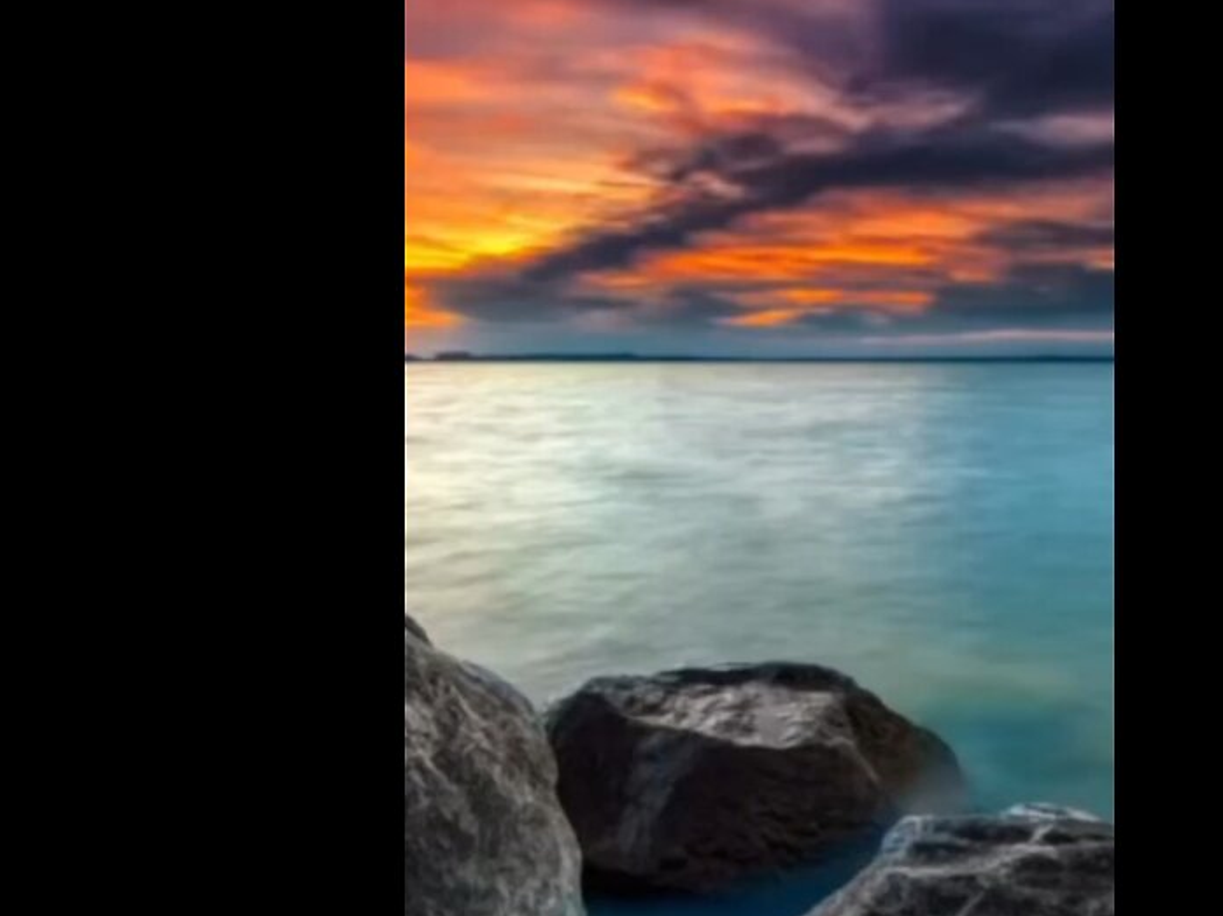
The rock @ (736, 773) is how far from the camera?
It's 146.0 in away.

